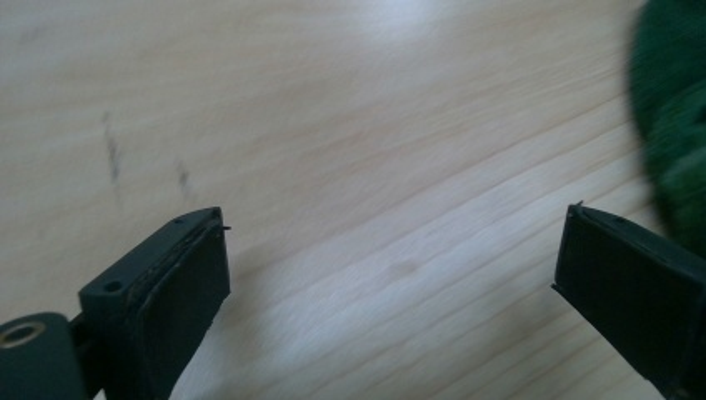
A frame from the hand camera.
How far away from the viewer does point (686, 19) sit? around 15.3 centimeters
What's the z-distance of point (655, 279) from the camera? around 6.6 centimeters
What's the z-distance of point (47, 45) from the camera? around 14.5 centimeters
